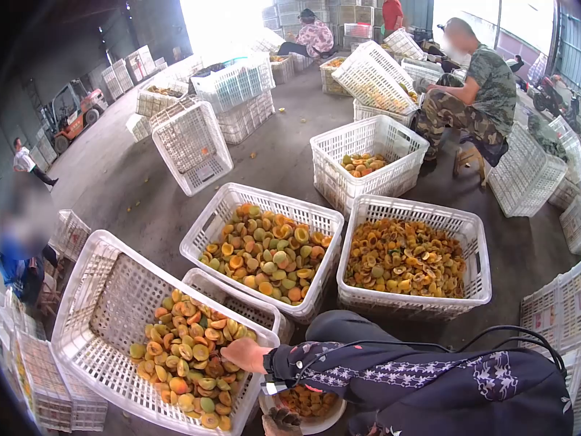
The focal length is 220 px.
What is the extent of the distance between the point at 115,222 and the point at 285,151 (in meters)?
1.402

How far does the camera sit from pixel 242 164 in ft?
4.644

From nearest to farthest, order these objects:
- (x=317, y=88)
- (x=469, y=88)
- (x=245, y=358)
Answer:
(x=245, y=358)
(x=469, y=88)
(x=317, y=88)

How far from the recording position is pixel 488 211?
3.078 ft

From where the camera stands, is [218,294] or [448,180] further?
[448,180]

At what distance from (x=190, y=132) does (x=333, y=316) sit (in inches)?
54.87

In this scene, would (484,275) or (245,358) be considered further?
(484,275)

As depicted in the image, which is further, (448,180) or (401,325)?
(448,180)

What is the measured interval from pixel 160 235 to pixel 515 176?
2120mm

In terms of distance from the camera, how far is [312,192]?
1.186 metres

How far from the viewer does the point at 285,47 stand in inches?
88.53

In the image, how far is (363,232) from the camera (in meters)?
0.816

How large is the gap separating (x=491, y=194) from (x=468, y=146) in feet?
1.355

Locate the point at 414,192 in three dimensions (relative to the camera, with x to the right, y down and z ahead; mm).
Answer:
(721, -153, 1154)

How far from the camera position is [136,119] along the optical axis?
76.72 inches

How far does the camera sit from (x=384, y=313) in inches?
28.53

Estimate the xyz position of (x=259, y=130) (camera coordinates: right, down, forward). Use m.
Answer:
(-0.250, -0.679, 1.635)

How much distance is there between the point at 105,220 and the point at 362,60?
85.23 inches

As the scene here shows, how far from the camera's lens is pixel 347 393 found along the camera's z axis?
0.776 feet

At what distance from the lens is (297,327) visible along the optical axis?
78.6 cm

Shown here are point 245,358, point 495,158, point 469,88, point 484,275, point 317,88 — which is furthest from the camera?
point 317,88

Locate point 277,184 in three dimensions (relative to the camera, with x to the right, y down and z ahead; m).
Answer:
(-0.073, -0.190, 1.272)

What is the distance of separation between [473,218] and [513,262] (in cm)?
54.5
